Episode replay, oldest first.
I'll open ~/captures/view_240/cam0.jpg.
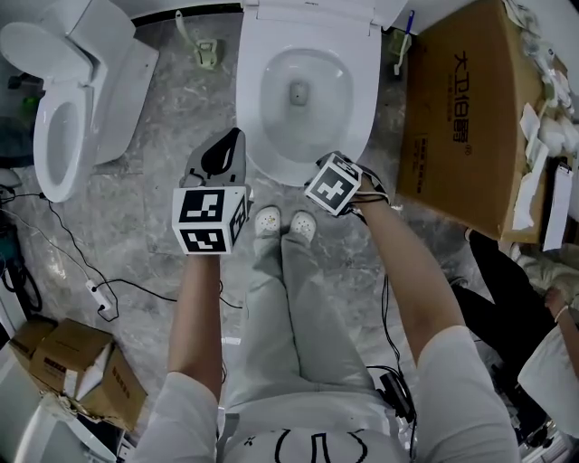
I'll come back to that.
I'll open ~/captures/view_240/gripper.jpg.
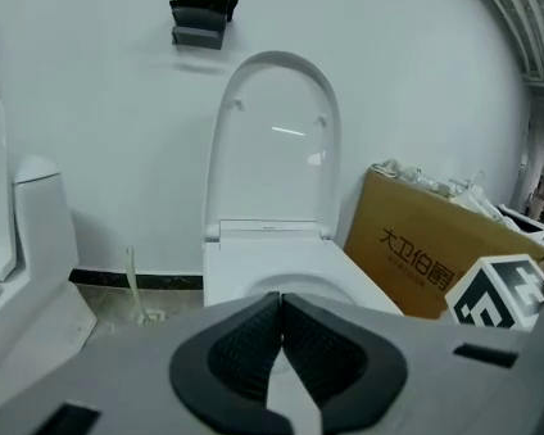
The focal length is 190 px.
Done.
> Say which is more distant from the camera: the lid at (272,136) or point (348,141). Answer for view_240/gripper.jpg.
Point (348,141).
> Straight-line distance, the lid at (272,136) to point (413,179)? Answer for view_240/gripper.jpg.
27.5 in.
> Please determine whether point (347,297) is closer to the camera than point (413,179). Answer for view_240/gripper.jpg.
Yes.
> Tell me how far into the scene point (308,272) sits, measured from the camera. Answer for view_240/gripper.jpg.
17.9 in.
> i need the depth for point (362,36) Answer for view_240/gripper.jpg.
23.0 in.
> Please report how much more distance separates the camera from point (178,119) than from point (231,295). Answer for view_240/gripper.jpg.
9.4 in.
